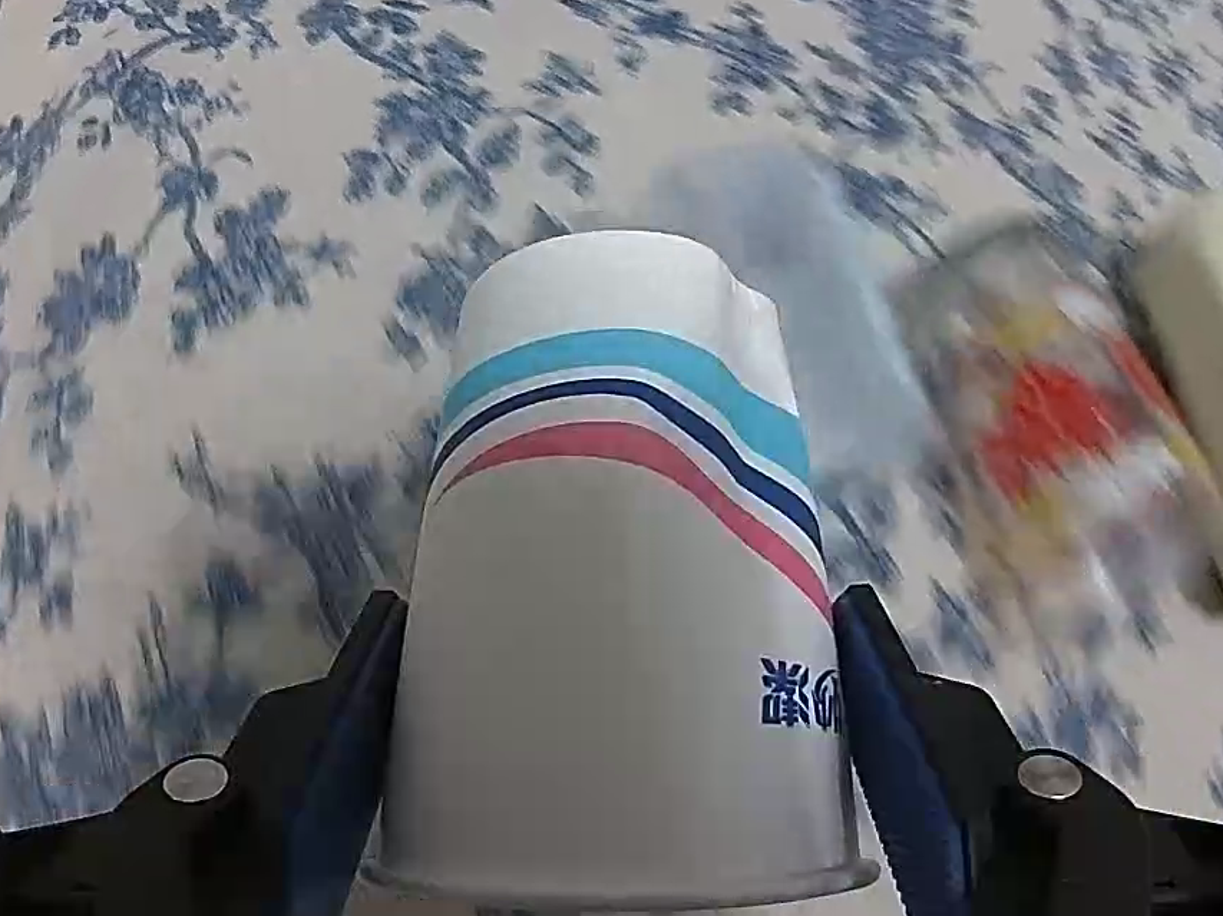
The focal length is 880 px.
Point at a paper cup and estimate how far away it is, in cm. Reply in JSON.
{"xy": [621, 599], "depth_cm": 9.3}
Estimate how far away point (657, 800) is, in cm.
8.3
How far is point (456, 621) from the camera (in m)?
0.10
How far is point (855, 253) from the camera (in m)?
0.20
